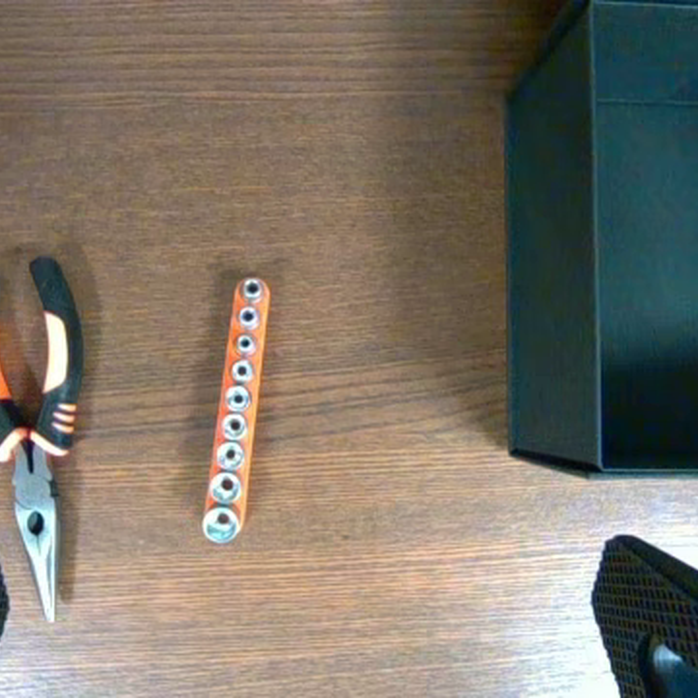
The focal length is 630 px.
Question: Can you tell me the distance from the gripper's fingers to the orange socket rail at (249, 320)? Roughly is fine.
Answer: 21cm.

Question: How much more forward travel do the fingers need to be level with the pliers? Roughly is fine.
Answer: 17cm.

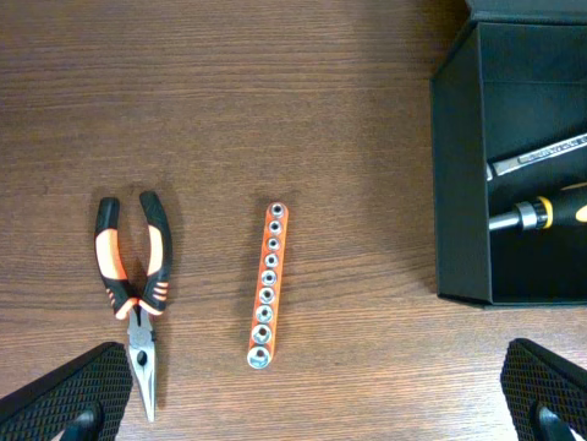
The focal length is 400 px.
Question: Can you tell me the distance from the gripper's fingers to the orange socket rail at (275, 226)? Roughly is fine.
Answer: 21cm.

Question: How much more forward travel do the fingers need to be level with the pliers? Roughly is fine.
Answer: 16cm.

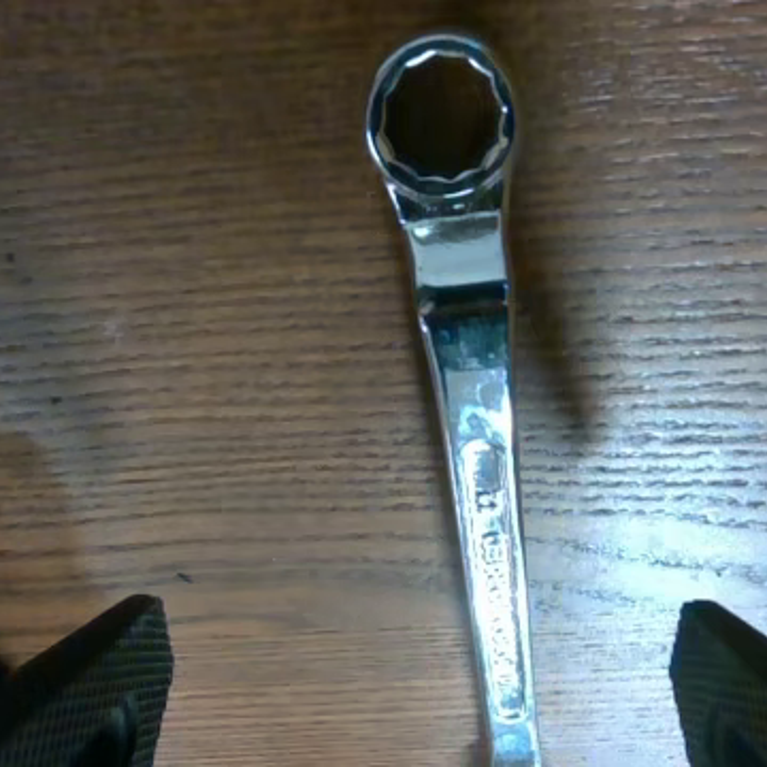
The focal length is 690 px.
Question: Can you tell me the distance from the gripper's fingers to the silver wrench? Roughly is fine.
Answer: 7cm.

